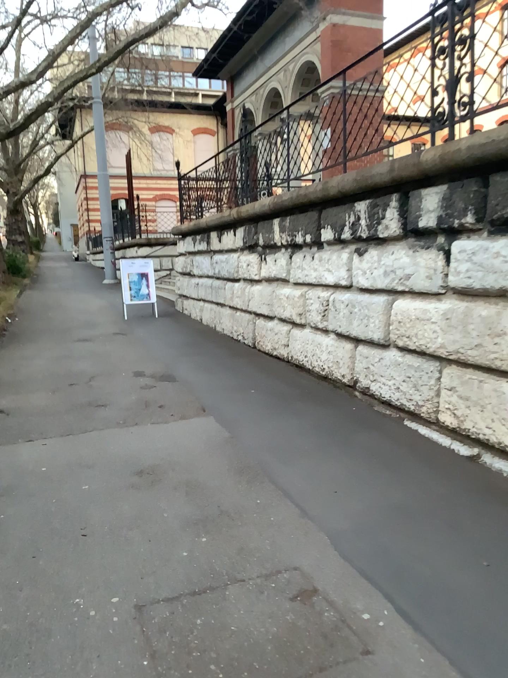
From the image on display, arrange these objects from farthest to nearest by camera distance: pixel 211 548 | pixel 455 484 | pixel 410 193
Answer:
pixel 410 193 → pixel 455 484 → pixel 211 548

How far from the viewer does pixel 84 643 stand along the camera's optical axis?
80.7 inches

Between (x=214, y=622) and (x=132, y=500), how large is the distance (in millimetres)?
1176

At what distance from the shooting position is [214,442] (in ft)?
13.5

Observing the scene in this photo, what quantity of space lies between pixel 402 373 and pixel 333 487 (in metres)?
1.44

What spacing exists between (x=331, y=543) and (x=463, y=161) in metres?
2.54

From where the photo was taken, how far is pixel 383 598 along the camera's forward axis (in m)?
2.26

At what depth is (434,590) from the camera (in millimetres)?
2293

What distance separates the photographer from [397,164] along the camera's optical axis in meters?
4.34

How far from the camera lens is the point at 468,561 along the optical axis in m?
2.50

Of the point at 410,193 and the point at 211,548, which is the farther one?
the point at 410,193

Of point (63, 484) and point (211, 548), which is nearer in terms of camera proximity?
point (211, 548)

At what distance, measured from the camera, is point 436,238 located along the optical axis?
4.06 meters

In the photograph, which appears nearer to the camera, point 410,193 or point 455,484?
point 455,484

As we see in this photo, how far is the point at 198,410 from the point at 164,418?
13.5 inches

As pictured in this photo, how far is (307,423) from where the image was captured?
4.48 m

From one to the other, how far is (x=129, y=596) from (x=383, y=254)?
334 cm

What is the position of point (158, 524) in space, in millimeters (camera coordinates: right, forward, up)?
(-488, 2914, -998)

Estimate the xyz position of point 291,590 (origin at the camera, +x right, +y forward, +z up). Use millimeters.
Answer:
(159, 2342, -1078)

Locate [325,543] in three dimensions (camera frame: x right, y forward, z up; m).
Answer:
(0.35, 2.70, -1.01)

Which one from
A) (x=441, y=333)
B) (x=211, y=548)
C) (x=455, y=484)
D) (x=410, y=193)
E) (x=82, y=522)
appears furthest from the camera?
(x=410, y=193)

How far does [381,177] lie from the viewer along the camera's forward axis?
180 inches

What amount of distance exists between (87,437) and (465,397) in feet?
8.95
